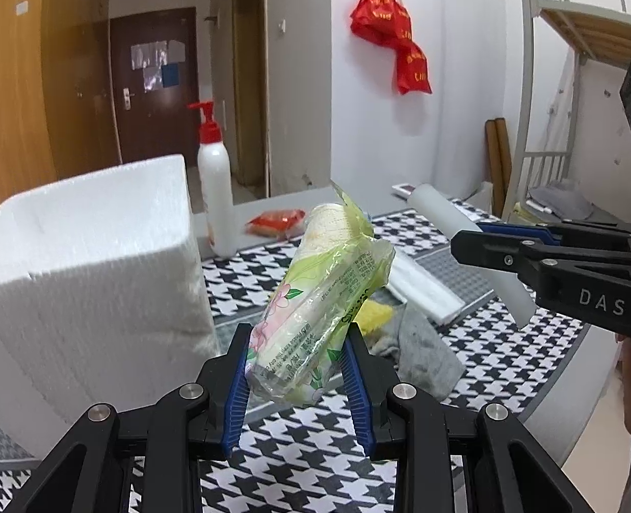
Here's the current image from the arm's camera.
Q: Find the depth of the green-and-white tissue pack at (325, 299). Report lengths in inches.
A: 4.1 in
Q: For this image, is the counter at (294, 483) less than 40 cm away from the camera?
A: yes
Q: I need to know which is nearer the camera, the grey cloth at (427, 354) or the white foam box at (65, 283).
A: the white foam box
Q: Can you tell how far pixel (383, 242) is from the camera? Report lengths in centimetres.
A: 12.0 cm
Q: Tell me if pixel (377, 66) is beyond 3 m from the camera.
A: no
